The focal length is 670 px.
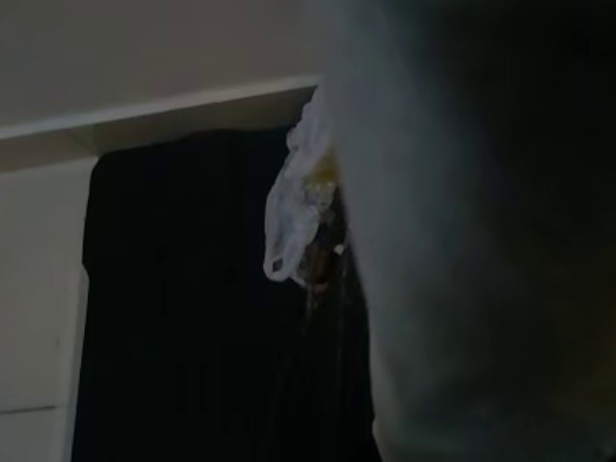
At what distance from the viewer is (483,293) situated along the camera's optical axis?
51 mm

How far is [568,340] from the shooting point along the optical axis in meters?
0.052

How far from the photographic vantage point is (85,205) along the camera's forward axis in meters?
0.903

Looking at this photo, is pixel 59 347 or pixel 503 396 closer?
pixel 503 396

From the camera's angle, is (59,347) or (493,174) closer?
(493,174)

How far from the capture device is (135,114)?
2.728ft

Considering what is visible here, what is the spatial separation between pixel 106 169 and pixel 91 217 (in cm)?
6.6

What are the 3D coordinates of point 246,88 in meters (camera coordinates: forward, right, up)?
(0.796, -0.073, 0.171)

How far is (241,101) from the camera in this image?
807 millimetres

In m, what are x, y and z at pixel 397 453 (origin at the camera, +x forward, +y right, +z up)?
(0.065, 0.009, -0.021)

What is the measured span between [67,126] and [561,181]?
87.7 centimetres

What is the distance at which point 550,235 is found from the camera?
1.84 inches

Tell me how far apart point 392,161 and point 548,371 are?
0.88 inches

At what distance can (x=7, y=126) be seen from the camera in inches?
33.91

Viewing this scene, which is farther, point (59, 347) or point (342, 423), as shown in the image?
point (59, 347)

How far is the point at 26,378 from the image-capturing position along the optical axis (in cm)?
85.2

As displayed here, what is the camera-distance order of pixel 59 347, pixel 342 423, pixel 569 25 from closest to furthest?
pixel 569 25 < pixel 342 423 < pixel 59 347

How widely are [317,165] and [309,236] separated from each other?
80mm

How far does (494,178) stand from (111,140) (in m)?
0.886

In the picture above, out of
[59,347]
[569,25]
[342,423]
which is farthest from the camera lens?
[59,347]

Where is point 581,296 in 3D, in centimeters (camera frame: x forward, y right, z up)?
(4.9, 2.1, -0.5)

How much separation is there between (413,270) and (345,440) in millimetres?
24

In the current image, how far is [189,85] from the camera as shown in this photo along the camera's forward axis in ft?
2.598
